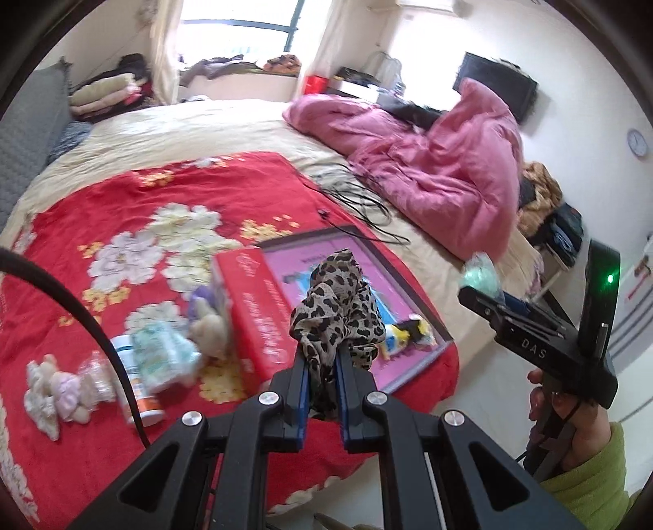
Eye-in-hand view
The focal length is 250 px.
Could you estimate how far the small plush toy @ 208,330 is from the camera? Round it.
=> 10 inches
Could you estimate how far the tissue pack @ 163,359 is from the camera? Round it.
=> 9 inches
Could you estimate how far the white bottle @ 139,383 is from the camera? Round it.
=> 8 inches
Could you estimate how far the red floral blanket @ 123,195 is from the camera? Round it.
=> 17 inches
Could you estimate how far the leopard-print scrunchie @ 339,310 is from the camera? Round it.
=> 5 inches
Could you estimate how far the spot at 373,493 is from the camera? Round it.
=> 23 inches
